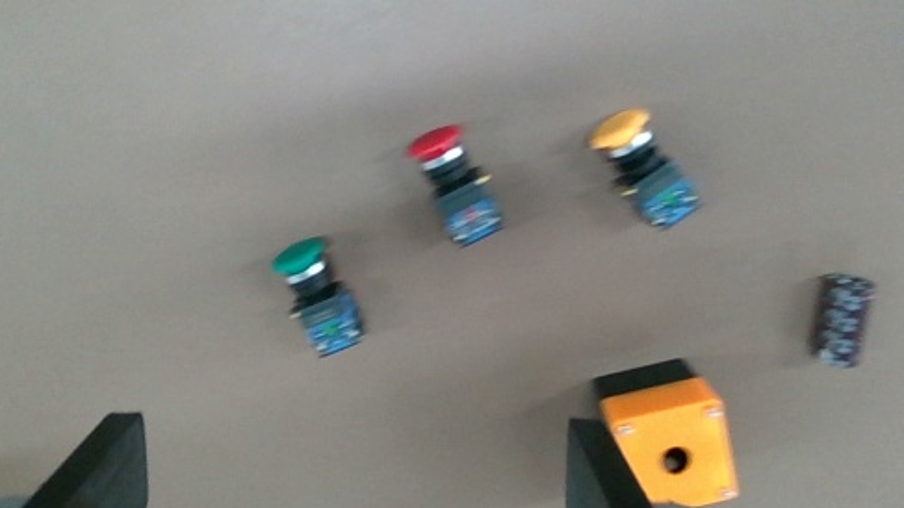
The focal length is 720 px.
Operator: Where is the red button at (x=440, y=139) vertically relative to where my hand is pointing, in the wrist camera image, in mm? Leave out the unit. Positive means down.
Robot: -46
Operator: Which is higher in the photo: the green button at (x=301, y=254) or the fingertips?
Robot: the green button at (x=301, y=254)
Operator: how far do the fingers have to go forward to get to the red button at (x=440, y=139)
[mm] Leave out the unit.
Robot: 323
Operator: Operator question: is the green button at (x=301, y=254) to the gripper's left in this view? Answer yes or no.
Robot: yes
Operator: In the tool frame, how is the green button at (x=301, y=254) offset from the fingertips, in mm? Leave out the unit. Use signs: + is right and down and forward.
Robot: -62, 35, 336
